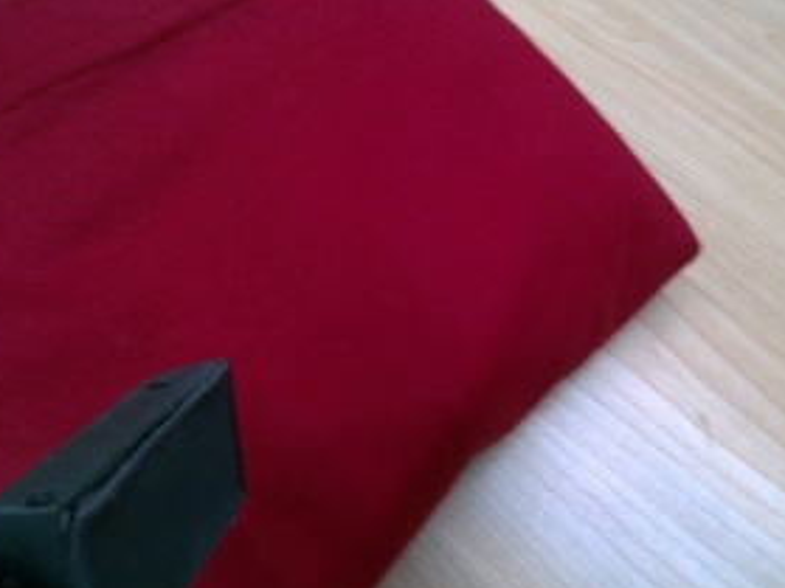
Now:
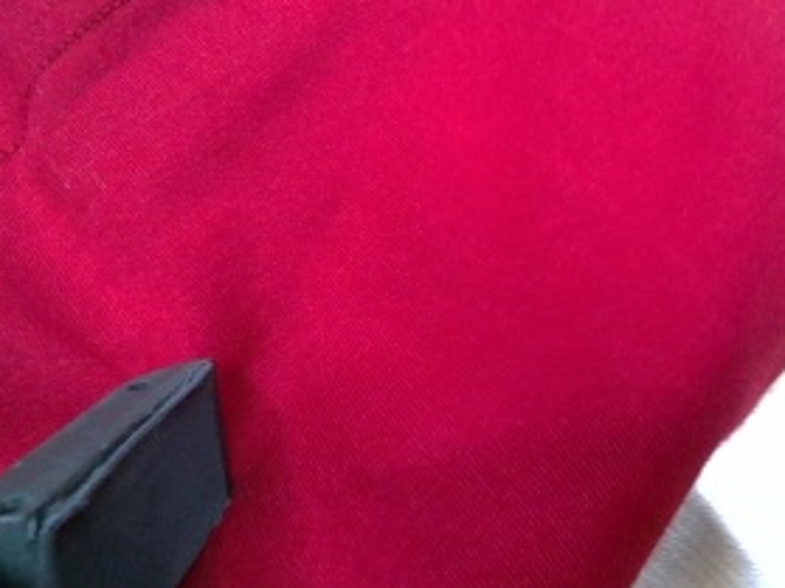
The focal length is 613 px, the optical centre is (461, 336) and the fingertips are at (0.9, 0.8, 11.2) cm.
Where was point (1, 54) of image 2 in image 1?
out of view
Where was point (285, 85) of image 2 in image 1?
[184, 155]
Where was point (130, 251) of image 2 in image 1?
[42, 273]
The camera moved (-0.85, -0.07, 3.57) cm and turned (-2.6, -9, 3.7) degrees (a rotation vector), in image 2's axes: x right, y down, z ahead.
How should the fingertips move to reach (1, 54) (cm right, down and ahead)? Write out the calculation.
Match in image 1: out of view, so can't triangulate
Estimated depth ≈ 11.0 cm
Right of the camera ≈ -8.4 cm
Down from the camera ≈ -5.1 cm
From the fingertips = (right, down, depth) − fingertips = (-8.4, -5.1, 11.0) − (0.9, 0.8, 11.2) = (-9.3, -5.9, -0.2) cm
Between the fingers? no
